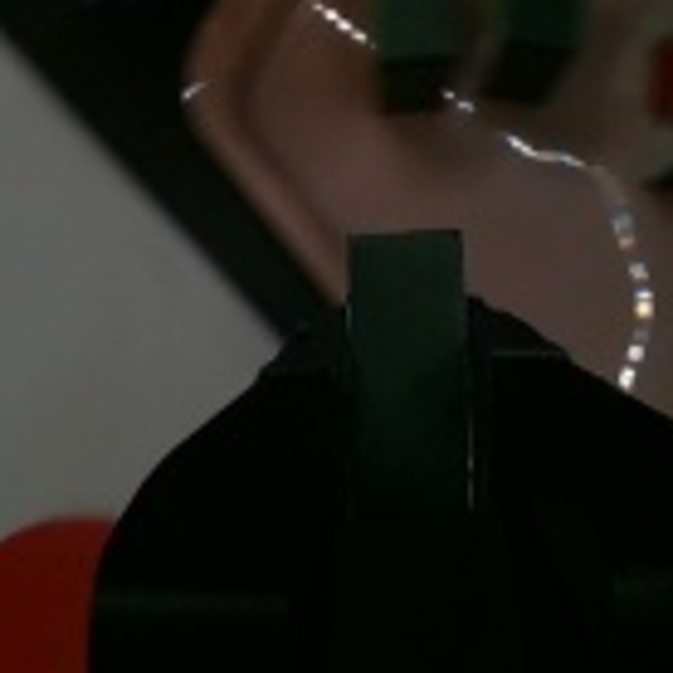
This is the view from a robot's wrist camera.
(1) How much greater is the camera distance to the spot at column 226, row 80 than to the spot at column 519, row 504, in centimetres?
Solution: 11.0
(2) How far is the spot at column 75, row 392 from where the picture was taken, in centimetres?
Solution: 21.7
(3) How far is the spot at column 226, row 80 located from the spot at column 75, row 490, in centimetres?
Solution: 9.5
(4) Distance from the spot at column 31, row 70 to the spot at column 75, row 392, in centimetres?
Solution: 7.2
